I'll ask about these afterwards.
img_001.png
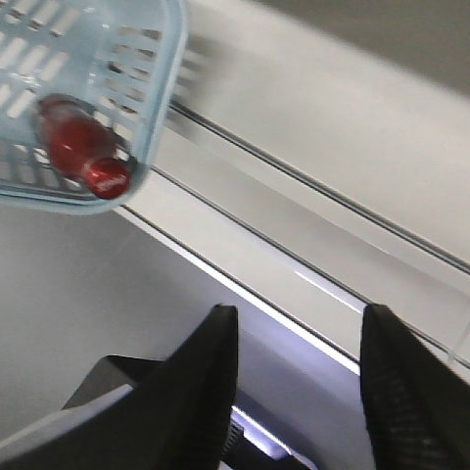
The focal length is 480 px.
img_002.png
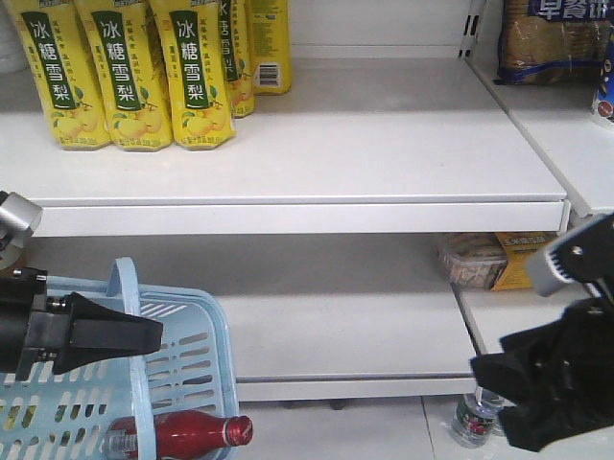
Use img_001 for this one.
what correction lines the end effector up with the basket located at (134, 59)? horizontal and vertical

left by 13.8cm and up by 4.7cm

